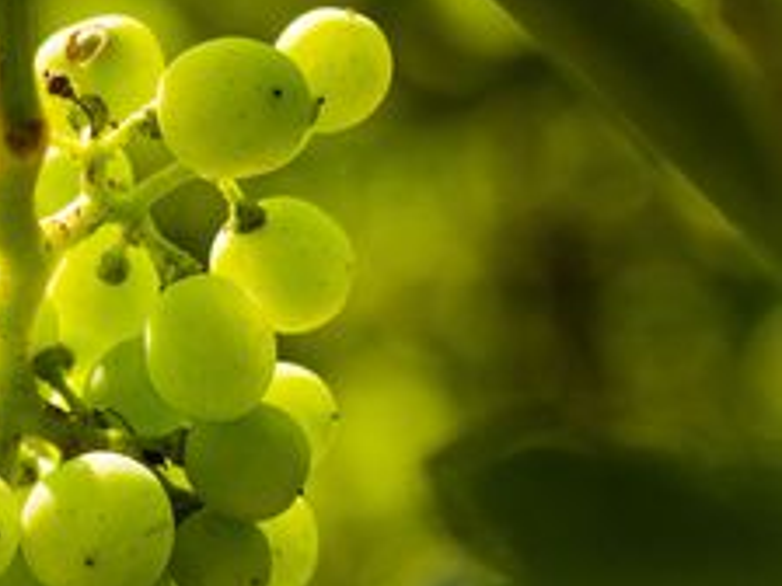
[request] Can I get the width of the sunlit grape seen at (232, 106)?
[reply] 1.3 centimeters.
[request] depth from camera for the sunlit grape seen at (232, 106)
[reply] 38.7 centimeters.
